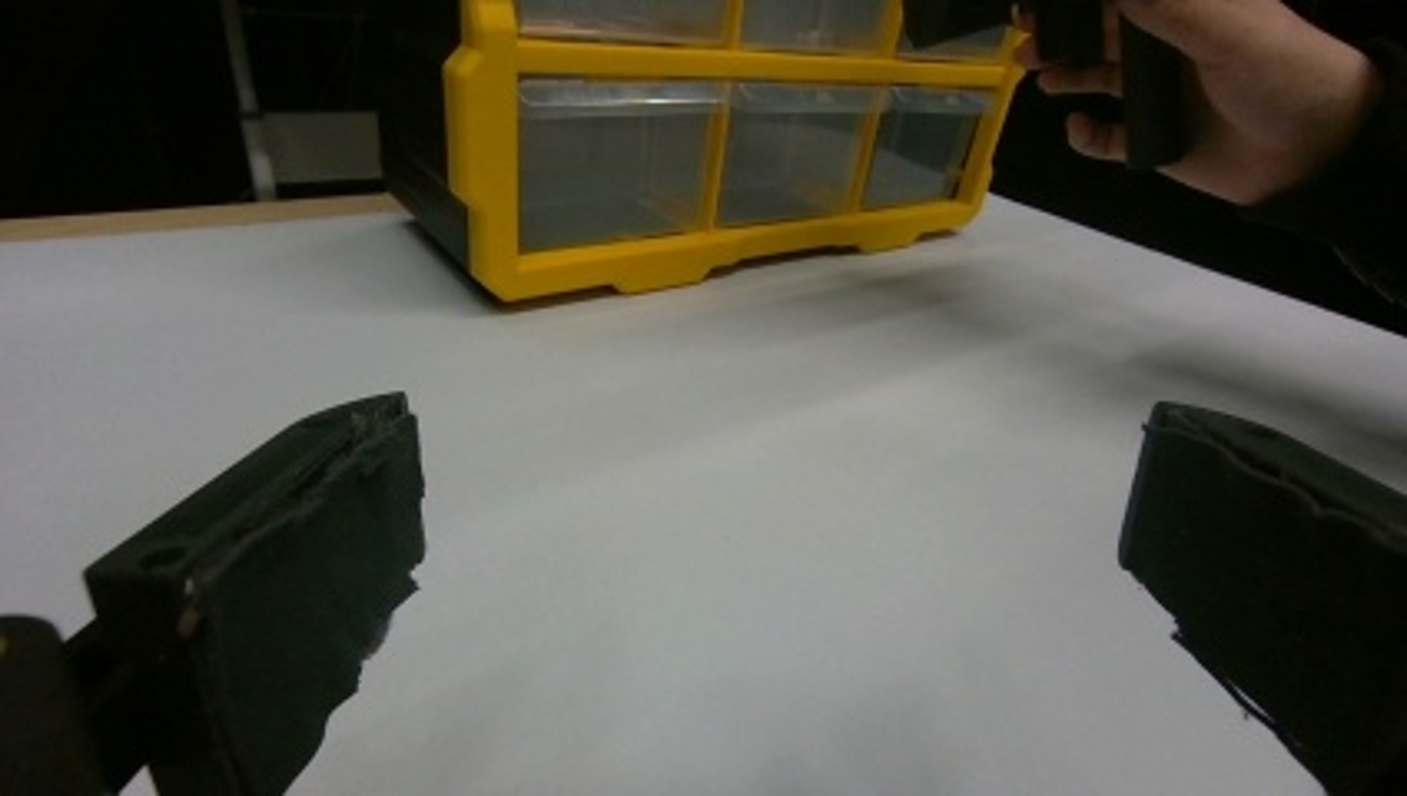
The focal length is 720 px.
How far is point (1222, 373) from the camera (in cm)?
40.4
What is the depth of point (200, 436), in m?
0.244
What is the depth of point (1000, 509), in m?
0.271
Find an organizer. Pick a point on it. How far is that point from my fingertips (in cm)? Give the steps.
Where the fingertips would meet: pixel (764, 446), depth ≈ 11.4 cm
Organizer: pixel (638, 140), depth ≈ 35.8 cm
Ahead = object depth - fingertip depth = 35.8 - 11.4 = 24.4 cm
Right of the fingertips ≈ -4.2 cm
Down from the fingertips ≈ -13.6 cm
Distance = √(ahead² + right² + down²) = √(24.4² + (-4.2)² + (-13.6)²) = 28.2 cm
